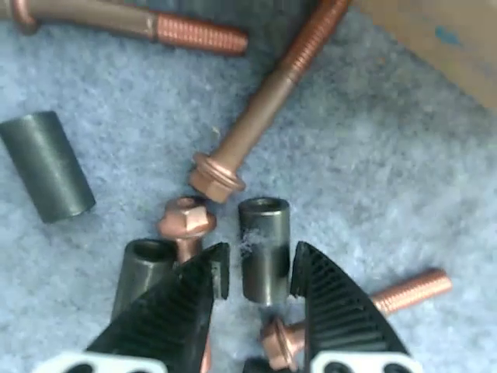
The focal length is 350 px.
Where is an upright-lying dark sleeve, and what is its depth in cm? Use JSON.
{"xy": [264, 249], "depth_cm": 11.6}
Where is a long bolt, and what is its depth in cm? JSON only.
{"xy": [264, 108], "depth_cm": 11.2}
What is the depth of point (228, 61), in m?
0.116
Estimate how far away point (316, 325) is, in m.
0.086
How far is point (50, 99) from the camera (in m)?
0.119
